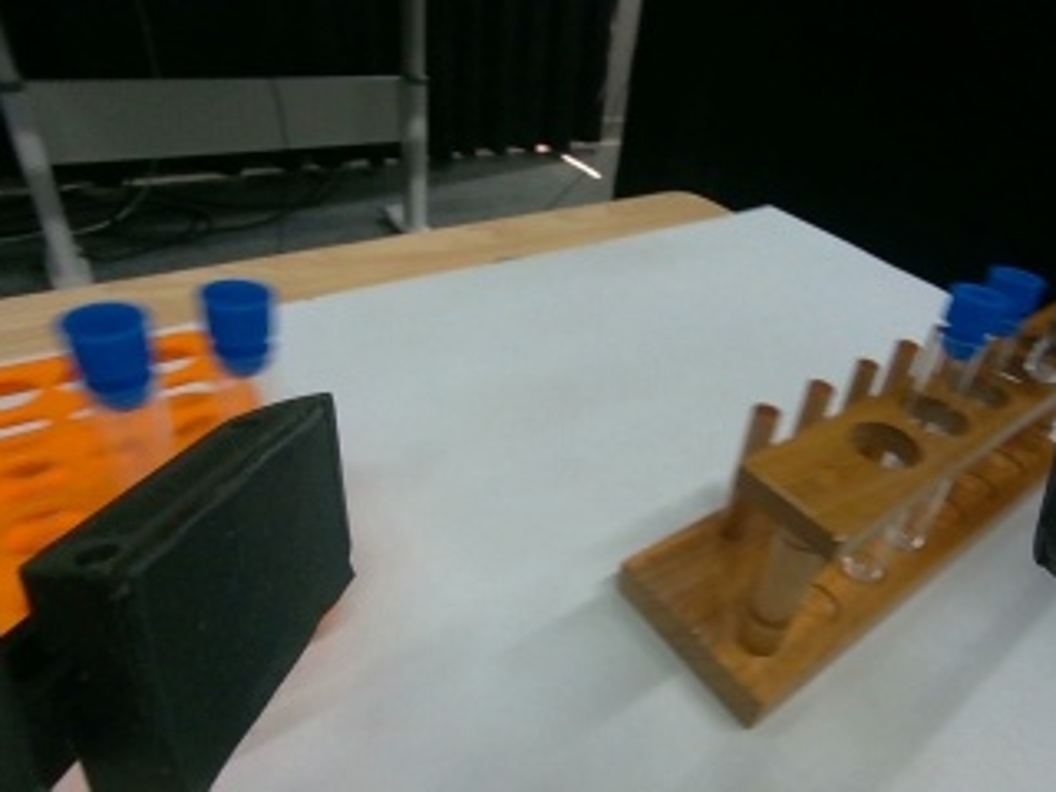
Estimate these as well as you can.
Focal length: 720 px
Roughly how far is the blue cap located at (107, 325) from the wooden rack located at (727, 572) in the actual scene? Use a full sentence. As the crow flies, the blue cap located at (107, 325) to the wooden rack located at (727, 572) is 20 cm.
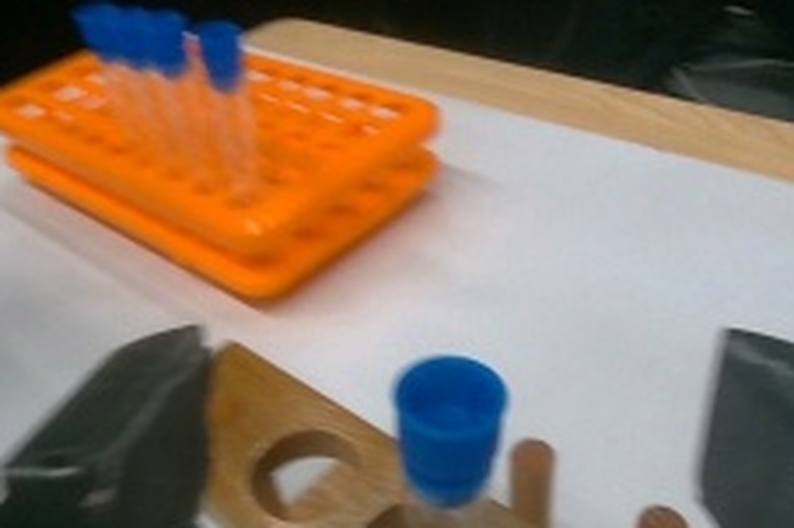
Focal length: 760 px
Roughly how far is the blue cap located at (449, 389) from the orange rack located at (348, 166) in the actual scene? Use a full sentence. As the crow flies, the blue cap located at (449, 389) to the orange rack located at (348, 166) is 23 cm.
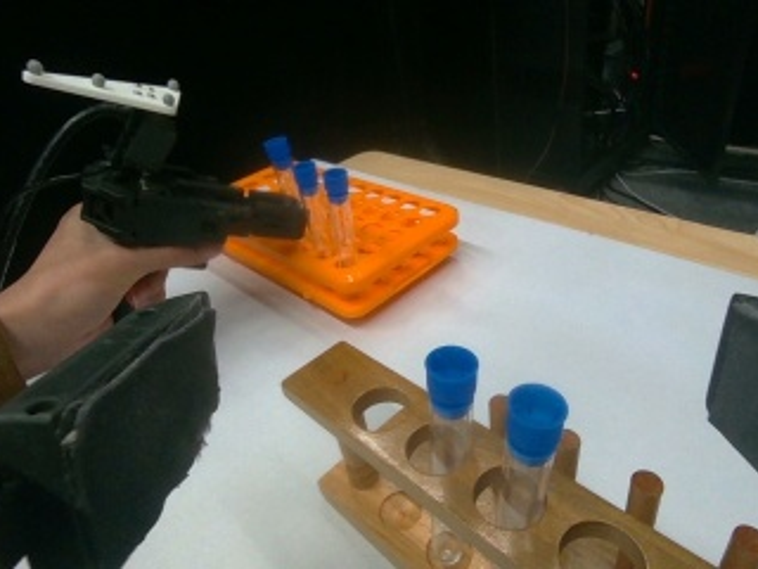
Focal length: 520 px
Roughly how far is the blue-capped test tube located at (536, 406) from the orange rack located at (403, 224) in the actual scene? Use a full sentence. As the crow flies, the blue-capped test tube located at (536, 406) to the orange rack located at (403, 224) is 28 cm.
